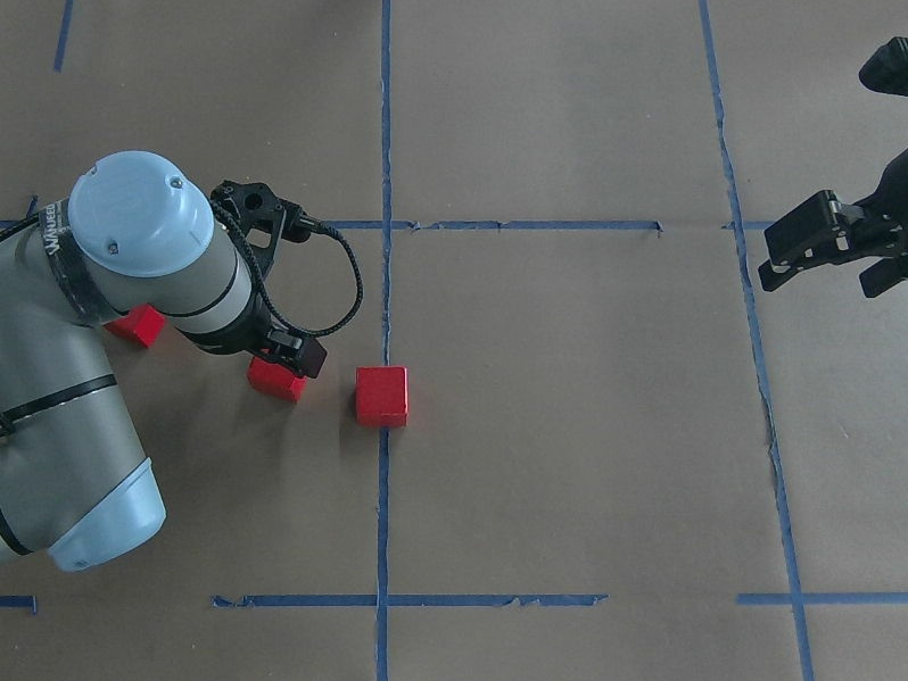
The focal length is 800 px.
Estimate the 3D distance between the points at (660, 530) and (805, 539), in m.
0.14
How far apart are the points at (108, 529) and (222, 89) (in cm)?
62.4
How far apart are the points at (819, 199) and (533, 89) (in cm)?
49.8
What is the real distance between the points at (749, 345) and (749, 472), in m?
0.14
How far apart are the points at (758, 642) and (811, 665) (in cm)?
5.0
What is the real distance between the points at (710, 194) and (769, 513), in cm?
35.8
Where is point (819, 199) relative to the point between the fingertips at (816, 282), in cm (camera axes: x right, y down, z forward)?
-4.8, -5.1, -9.7
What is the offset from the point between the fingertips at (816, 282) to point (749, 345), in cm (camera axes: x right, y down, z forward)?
4.5, 5.6, 22.5
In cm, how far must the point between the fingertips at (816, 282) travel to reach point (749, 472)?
25.3
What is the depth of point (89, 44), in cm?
97.7
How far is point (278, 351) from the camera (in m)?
0.71
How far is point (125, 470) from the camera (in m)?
0.51
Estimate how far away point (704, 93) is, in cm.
96.9
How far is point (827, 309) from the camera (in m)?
0.86
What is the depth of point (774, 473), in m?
0.80
